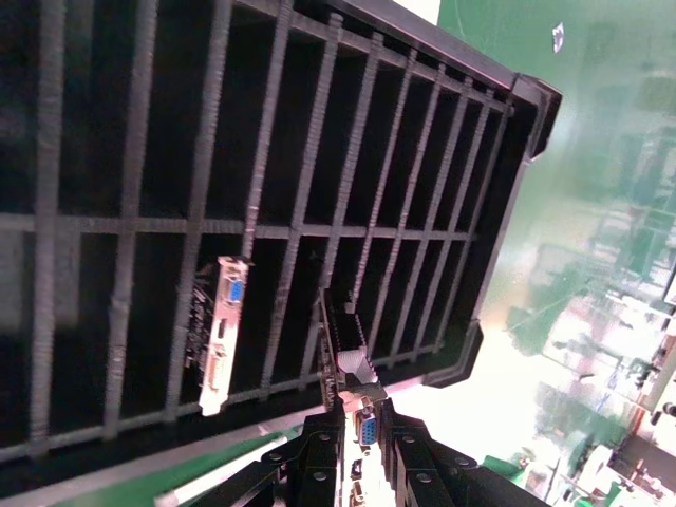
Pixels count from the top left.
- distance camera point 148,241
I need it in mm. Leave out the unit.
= 310
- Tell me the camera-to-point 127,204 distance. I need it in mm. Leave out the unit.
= 232
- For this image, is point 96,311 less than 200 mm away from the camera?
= no
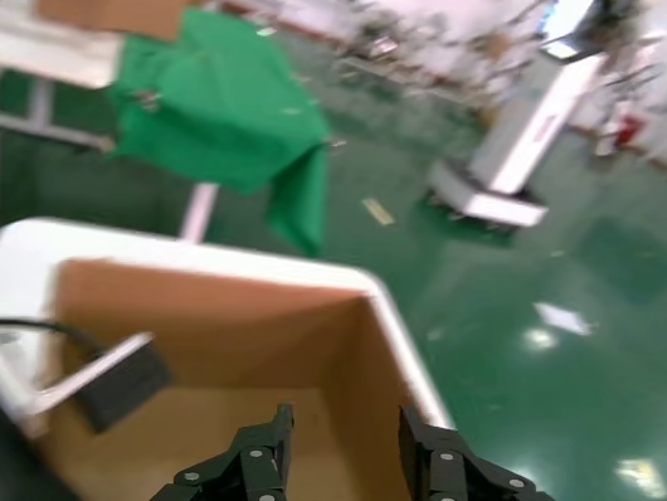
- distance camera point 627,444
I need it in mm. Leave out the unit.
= 1956
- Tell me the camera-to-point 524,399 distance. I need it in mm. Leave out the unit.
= 1941
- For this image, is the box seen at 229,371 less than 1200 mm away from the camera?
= yes
